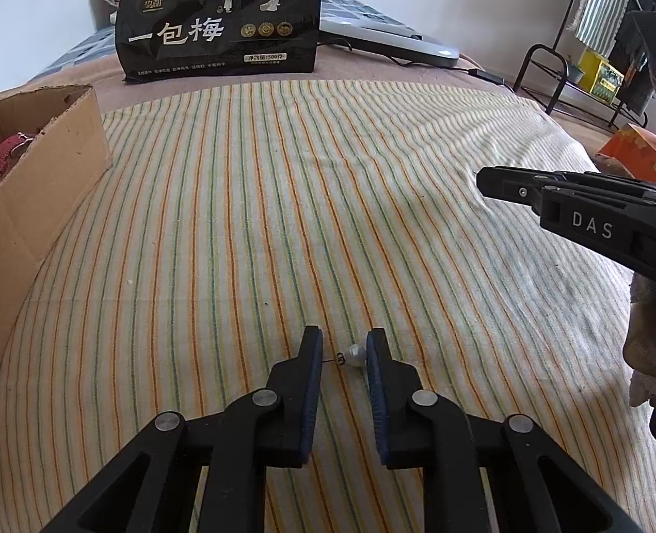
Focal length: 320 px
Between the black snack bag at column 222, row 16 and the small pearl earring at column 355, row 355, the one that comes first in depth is the small pearl earring.
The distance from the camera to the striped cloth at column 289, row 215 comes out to 16.7 cm.
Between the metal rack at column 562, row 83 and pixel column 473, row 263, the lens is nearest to pixel column 473, row 263.
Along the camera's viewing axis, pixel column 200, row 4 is 23.5 cm out.
